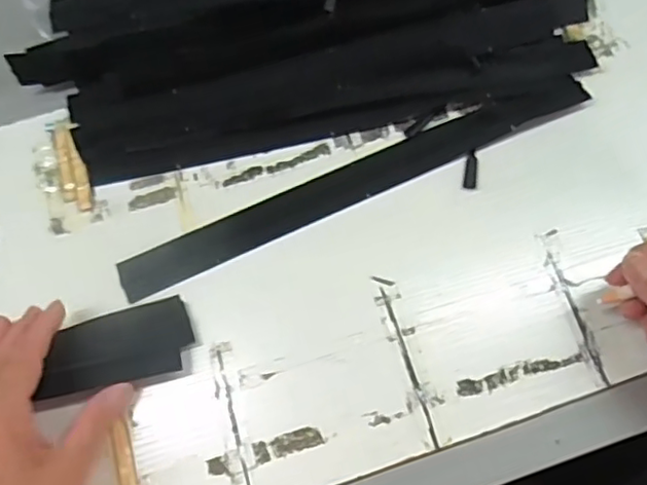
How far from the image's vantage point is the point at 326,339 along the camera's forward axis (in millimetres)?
408

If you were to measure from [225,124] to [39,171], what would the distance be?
13.8 cm

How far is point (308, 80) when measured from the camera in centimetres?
45.7

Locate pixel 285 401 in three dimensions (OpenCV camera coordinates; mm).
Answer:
(-24, 99, 395)

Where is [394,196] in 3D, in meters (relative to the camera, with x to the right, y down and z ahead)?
(0.049, -0.032, 0.438)

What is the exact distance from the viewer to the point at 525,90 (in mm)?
460

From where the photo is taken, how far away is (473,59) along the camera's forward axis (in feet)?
1.50

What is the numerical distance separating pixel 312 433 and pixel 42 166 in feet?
0.89

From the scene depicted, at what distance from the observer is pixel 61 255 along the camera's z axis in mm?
439

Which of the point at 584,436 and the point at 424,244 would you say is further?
the point at 424,244

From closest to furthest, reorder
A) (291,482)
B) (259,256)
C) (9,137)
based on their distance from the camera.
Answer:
1. (291,482)
2. (259,256)
3. (9,137)

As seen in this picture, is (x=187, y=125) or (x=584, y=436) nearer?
(x=584, y=436)

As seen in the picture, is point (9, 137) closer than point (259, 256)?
No

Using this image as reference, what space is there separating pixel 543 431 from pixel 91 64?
16.04 inches

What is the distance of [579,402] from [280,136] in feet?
0.89

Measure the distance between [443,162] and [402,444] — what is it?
0.20m

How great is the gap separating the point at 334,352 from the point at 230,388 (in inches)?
2.72

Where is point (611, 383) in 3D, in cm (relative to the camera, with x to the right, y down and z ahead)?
(17.9, 8.8, 38.9)

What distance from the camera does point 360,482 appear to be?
38.2 centimetres

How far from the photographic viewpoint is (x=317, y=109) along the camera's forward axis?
0.46 m

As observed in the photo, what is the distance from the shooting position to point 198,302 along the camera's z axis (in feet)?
1.38

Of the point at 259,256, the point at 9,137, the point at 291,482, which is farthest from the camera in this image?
the point at 9,137

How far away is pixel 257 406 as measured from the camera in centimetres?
39.5
